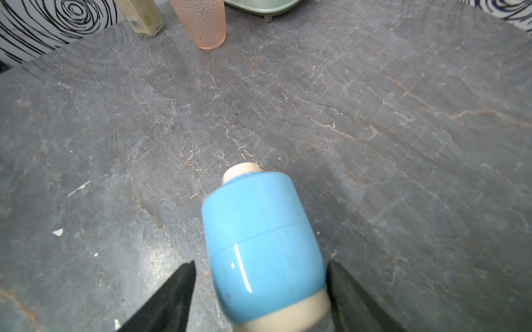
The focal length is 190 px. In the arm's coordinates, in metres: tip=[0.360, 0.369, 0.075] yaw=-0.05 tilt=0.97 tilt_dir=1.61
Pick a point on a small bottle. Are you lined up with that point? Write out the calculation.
Small bottle: at (263, 249)
Spot straight below the gripper: (261, 271)
Gap right in the picture ≈ 0.003 m
Gap up in the picture ≈ 0.007 m
Picture right, in the arm's axes = (cos(yaw), sin(yaw)) = (cos(-0.05), sin(-0.05)) = (0.999, -0.050)
Picture up, in the arm's axes = (-sin(yaw), cos(yaw)) = (0.050, 0.999)
Move = gap right × picture right + gap up × picture up = 0.003 × (0.999, -0.050) + 0.007 × (0.050, 0.999) = (0.003, 0.007) m
Goal = tip + move = (0.360, 0.369) + (0.003, 0.007) = (0.363, 0.376) m
Distance to move = √(0.003² + 0.007²) = 0.008 m
Lined up (within 0.02 m)? 0.008 < 0.02, so yes
